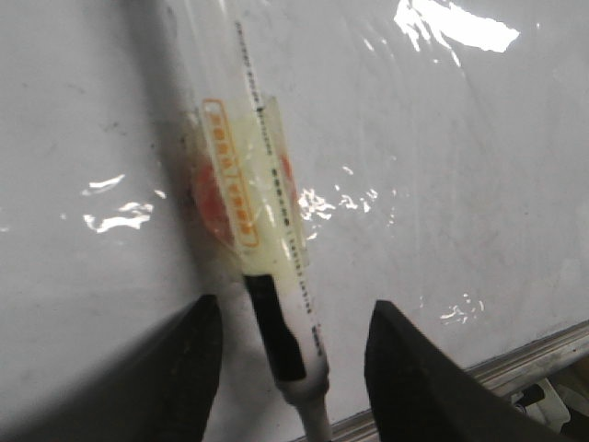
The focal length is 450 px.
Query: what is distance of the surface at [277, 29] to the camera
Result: ~12.7 centimeters.
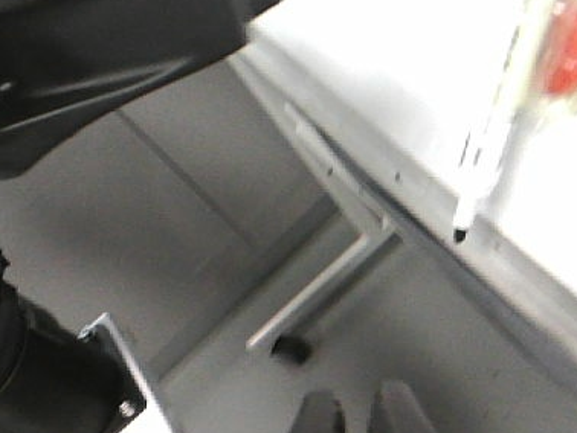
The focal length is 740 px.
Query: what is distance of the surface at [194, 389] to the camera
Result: ~142.7 centimeters.
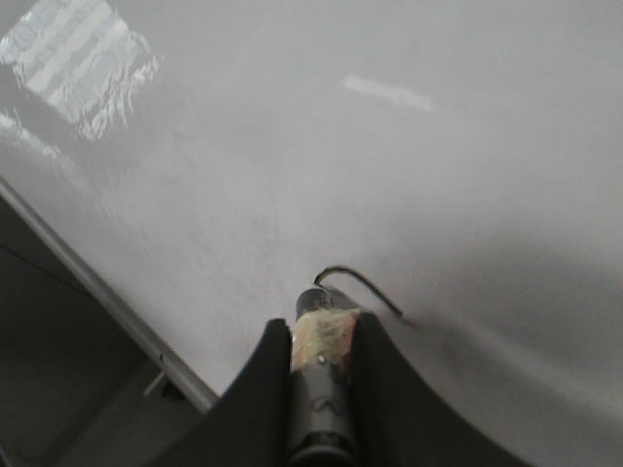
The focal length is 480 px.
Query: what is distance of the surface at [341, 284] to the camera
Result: ~19.5 centimeters.
